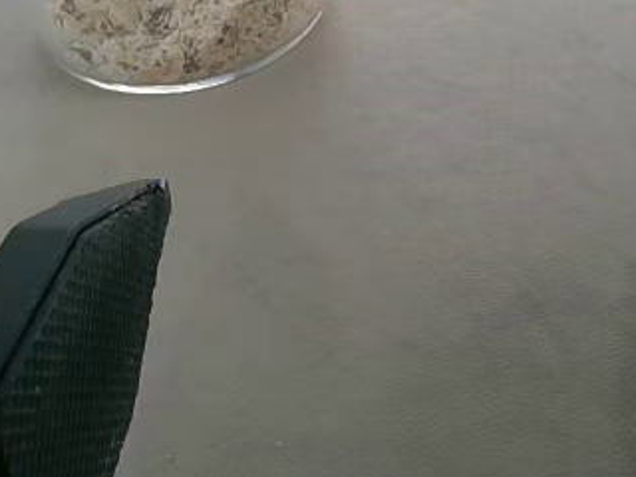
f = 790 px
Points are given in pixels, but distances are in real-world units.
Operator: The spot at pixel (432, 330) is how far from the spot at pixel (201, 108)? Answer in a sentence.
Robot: The spot at pixel (201, 108) and the spot at pixel (432, 330) are 6.8cm apart.
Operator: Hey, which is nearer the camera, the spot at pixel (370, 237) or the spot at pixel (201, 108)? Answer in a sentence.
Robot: When the spot at pixel (370, 237) and the spot at pixel (201, 108) are compared by distance to the camera, the closer is the spot at pixel (370, 237).
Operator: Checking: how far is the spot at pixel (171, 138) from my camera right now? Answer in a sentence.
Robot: The camera's distance to the spot at pixel (171, 138) comes out to 15.0cm.
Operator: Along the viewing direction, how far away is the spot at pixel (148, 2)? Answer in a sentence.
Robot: Looking through the camera, the spot at pixel (148, 2) is about 15.0cm away.
